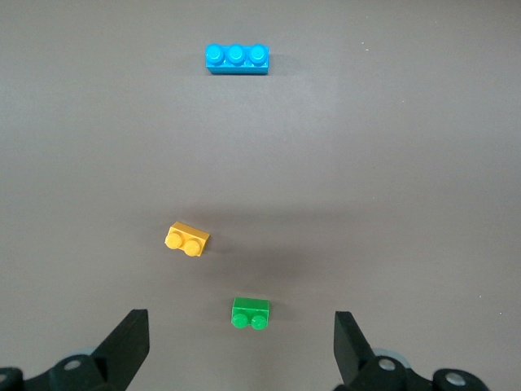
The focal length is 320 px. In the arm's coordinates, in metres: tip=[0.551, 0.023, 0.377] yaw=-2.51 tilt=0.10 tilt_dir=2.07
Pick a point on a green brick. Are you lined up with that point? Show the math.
Green brick: pixel (250, 313)
Where the gripper would land: (260, 193)
Gap right in the picture ≈ -0.019 m
Gap up in the picture ≈ -0.198 m
Picture right, in the arm's axes = (cos(yaw), sin(yaw)) = (cos(-2.51), sin(-2.51)) = (-0.807, -0.590)
Picture up, in the arm's axes = (-sin(yaw), cos(yaw)) = (0.590, -0.807)
Move = gap right × picture right + gap up × picture up = -0.019 × (-0.807, -0.590) + (-0.198) × (0.590, -0.807) = (-0.101, 0.171) m
Goal = tip + move = (0.551, 0.023) + (-0.101, 0.171) = (0.450, 0.194) m
Length of the move = √((-0.101)² + 0.171²) = 0.199 m
Lined up (within 0.02 m)? 0.199 ≥ 0.02, so no
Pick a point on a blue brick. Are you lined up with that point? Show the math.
Blue brick: pixel (236, 58)
Where the gripper would land: (260, 193)
Gap right in the picture ≈ -0.029 m
Gap up in the picture ≈ 0.209 m
Picture right, in the arm's axes = (cos(yaw), sin(yaw)) = (cos(-2.51), sin(-2.51)) = (-0.807, -0.590)
Picture up, in the arm's axes = (-sin(yaw), cos(yaw)) = (0.590, -0.807)
Move = gap right × picture right + gap up × picture up = -0.029 × (-0.807, -0.590) + 0.209 × (0.590, -0.807) = (0.147, -0.152) m
Goal = tip + move = (0.551, 0.023) + (0.147, -0.152) = (0.698, -0.129) m
Length of the move = √(0.147² + (-0.152)²) = 0.211 m
Lined up (within 0.02 m)? 0.211 ≥ 0.02, so no
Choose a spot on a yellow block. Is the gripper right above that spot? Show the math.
Yellow block: pixel (188, 238)
Where the gripper would land: (260, 193)
Gap right in the picture ≈ -0.116 m
Gap up in the picture ≈ -0.064 m
Picture right, in the arm's axes = (cos(yaw), sin(yaw)) = (cos(-2.51), sin(-2.51)) = (-0.807, -0.590)
Picture up, in the arm's axes = (-sin(yaw), cos(yaw)) = (0.590, -0.807)
Move = gap right × picture right + gap up × picture up = -0.116 × (-0.807, -0.590) + (-0.064) × (0.590, -0.807) = (0.056, 0.120) m
Goal = tip + move = (0.551, 0.023) + (0.056, 0.120) = (0.607, 0.143) m
Length of the move = √(0.056² + 0.120²) = 0.132 m
Lined up (within 0.02 m)? 0.132 ≥ 0.02, so no
